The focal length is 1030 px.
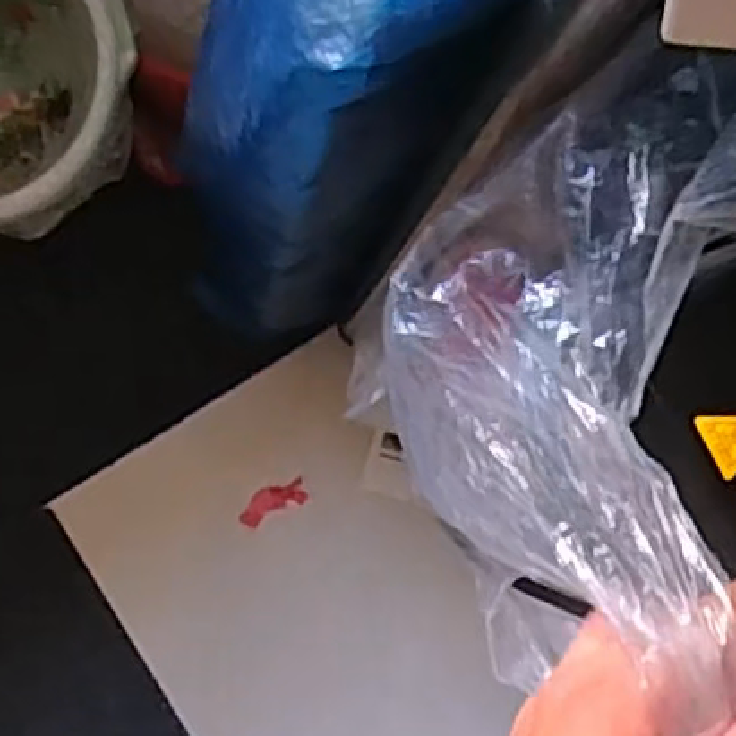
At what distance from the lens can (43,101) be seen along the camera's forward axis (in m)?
1.025

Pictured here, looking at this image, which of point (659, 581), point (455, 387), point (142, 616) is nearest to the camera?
point (659, 581)

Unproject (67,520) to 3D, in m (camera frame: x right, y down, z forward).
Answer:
(-0.301, 0.153, 1.007)

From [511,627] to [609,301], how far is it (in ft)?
0.477

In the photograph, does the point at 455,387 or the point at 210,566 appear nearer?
the point at 455,387

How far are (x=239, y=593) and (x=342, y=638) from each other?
0.396 ft

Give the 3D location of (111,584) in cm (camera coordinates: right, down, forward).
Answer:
(-25.8, 21.9, 101.6)

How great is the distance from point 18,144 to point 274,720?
647 mm

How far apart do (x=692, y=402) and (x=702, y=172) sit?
102 mm

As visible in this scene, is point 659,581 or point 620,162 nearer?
point 659,581

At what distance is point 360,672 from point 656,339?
75.4 cm

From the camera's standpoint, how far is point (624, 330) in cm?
40.9

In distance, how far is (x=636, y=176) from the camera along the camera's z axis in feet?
1.373

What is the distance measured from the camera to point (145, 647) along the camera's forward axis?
1023 mm

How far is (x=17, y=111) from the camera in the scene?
1.020 meters

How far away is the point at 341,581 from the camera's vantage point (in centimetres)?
110.1

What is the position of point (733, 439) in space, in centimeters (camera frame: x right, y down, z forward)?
(14.3, 2.8, 41.6)

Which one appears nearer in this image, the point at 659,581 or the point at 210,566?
the point at 659,581

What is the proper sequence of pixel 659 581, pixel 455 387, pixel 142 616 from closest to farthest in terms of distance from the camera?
pixel 659 581, pixel 455 387, pixel 142 616

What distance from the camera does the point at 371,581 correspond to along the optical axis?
3.617ft

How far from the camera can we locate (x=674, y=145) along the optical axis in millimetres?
420

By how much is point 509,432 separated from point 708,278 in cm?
14.9

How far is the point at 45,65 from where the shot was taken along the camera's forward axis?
39.72 inches
